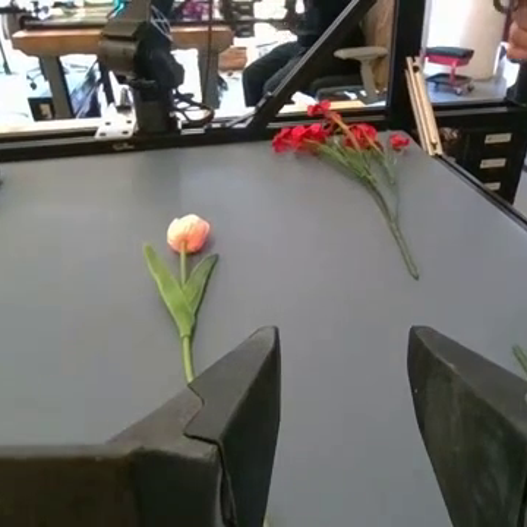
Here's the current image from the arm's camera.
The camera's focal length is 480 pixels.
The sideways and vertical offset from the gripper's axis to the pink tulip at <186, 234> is 113 mm left and 62 mm down.
